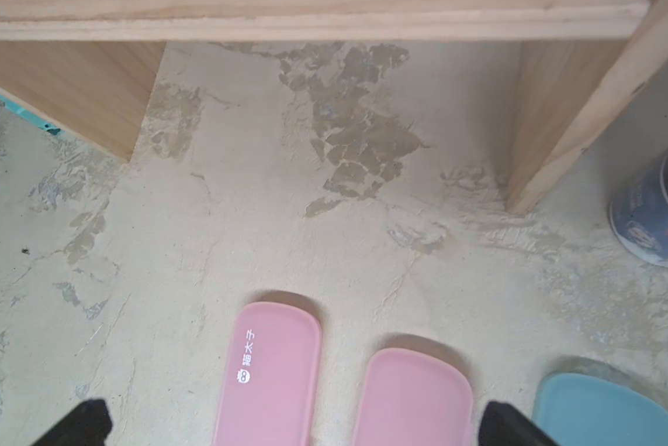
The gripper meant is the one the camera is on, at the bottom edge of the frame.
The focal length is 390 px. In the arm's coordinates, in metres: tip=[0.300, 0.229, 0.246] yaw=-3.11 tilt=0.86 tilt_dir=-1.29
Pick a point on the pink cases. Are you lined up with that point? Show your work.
Pink cases: at (266, 404)
Going straight down, the gripper lands at: (378, 387)
Error right in the picture ≈ -0.086 m
Error up in the picture ≈ -0.012 m
Picture right, in the arm's axes = (cos(yaw), sin(yaw)) = (cos(-3.11), sin(-3.11)) = (-1.000, -0.032)
Picture up, in the arm's axes = (-sin(yaw), cos(yaw)) = (0.032, -1.000)
Move = error right × picture right + error up × picture up = -0.086 × (-1.000, -0.032) + (-0.012) × (0.032, -1.000) = (0.086, 0.015) m
New position = tip + move = (0.300, 0.229) + (0.086, 0.015) = (0.386, 0.244) m
Length of the move = √(0.086² + 0.015²) = 0.087 m
Lined up (within 0.02 m)? 0.087 ≥ 0.02, so no
